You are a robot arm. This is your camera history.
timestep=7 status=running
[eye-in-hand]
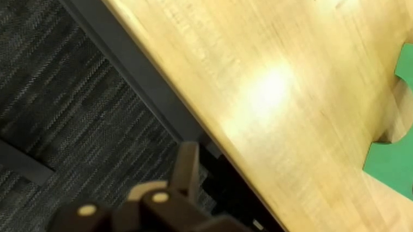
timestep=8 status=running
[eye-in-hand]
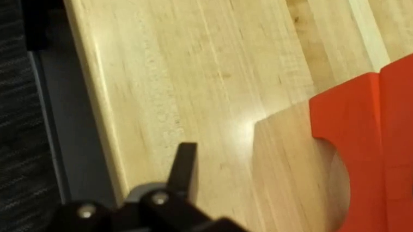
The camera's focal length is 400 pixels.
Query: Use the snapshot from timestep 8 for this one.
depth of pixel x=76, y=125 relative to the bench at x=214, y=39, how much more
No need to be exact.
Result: 1.0 m
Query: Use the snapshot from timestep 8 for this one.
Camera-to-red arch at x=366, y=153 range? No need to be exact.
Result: 0.3 m
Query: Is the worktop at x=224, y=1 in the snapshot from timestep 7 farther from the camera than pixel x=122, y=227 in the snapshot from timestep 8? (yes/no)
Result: yes
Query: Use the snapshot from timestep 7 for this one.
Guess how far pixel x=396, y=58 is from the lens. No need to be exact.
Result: 0.4 m
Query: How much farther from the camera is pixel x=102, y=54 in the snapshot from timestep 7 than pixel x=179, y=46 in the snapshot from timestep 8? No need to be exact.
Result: 1.0 m
